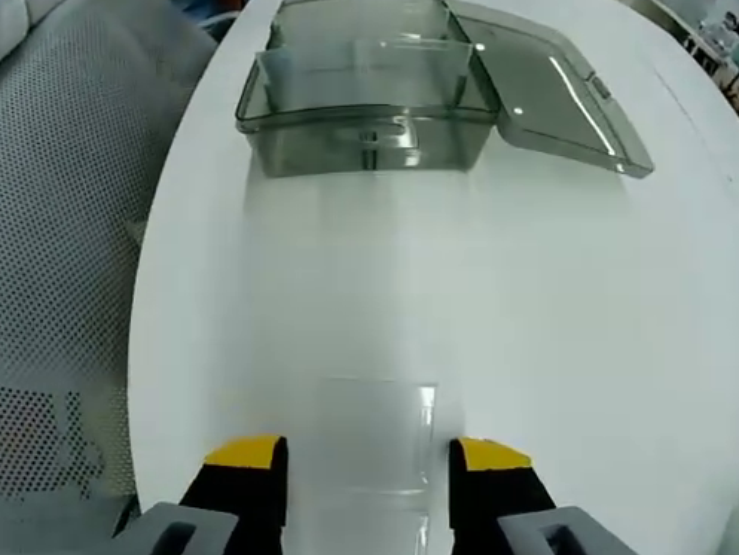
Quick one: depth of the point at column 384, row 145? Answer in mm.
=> about 135 millimeters
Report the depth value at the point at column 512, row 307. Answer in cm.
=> about 13.4 centimeters
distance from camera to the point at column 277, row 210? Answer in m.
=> about 0.152 meters
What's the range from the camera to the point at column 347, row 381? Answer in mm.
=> about 125 millimeters
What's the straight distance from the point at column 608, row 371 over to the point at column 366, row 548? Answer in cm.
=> about 14.5 centimeters
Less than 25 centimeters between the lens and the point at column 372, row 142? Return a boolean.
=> true
